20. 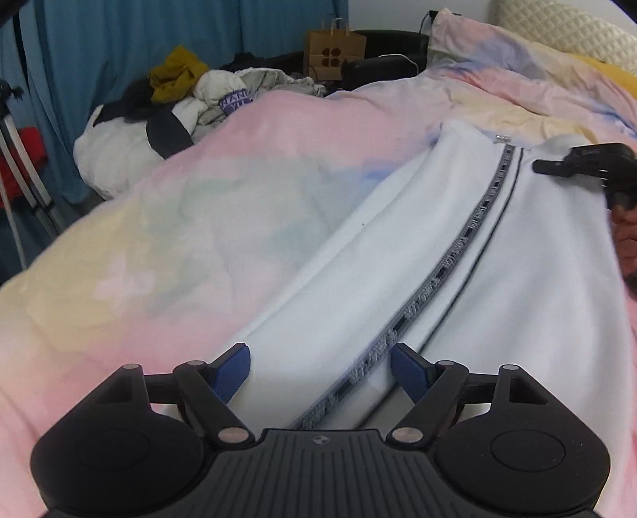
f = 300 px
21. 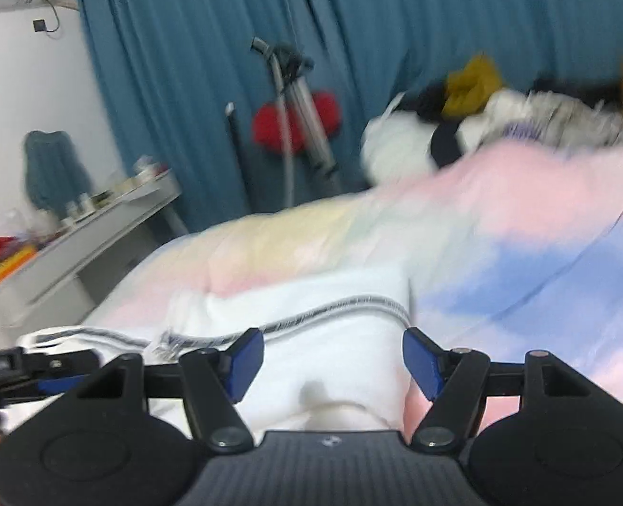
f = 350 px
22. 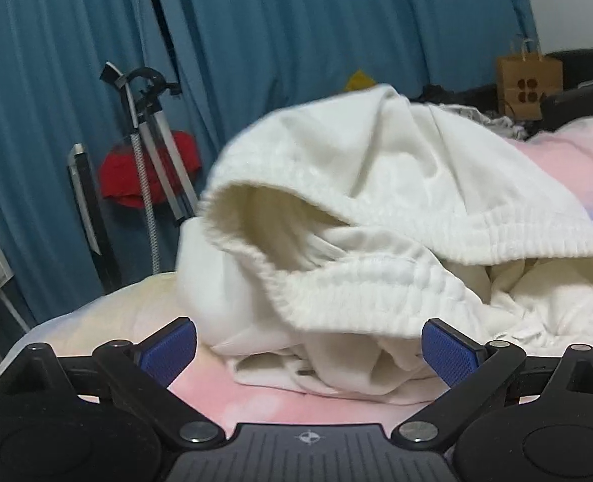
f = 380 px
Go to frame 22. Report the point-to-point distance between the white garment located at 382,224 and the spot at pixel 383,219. Looks like 0.7 centimeters.
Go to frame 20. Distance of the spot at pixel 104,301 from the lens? About 23.1 centimeters.
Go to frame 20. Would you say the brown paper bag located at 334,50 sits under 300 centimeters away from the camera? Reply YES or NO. YES
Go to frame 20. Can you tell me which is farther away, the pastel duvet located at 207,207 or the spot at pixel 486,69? The spot at pixel 486,69.
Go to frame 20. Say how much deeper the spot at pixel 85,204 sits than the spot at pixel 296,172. Approximately 63.5 centimeters.
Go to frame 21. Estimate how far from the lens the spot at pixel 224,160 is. Depth: 184.5 centimeters.
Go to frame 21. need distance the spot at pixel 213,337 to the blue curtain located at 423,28 Straight line: 152.8 centimeters.
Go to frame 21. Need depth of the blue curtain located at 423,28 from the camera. The depth is 127.1 centimeters.
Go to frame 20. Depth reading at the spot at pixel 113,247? About 27.0 centimeters.
